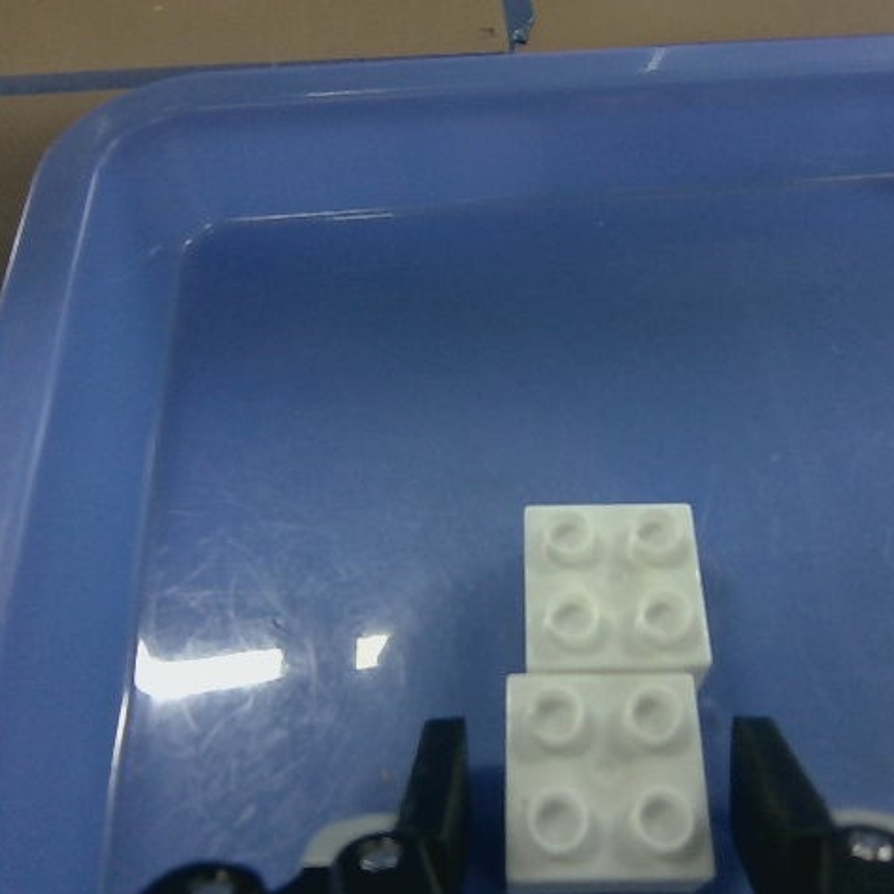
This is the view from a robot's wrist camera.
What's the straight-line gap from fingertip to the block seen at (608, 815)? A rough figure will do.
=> 2 centimeters
